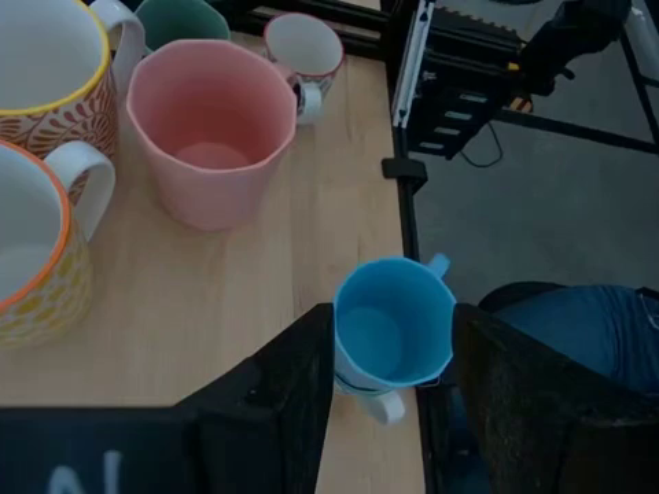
**Question:** Would the pink mug near x=212, y=96 be in the half of this photo touching the neighbouring image if the neighbour went on the right?
**Answer:** no

**Question:** After rotating the picture half a turn, is the pink mug near x=212, y=96 on the left or right of the yellow-dotted mug near x=4, y=266?
**Answer:** left

**Question:** If you trim the photo inward from its left edge, which gets cut off first, the red-rimmed mug near x=304, y=43 or the yellow-dotted mug near x=4, y=266?
**Answer:** the yellow-dotted mug

**Question:** Pulled directly away from the camera, would the yellow-dotted mug near x=4, y=266 lead the way ahead of the red-rimmed mug near x=304, y=43?
**Answer:** no

**Question:** Relative to the red-rimmed mug near x=304, y=43, does the yellow-dotted mug near x=4, y=266 belong to the foreground or the background of the shot?
**Answer:** the foreground

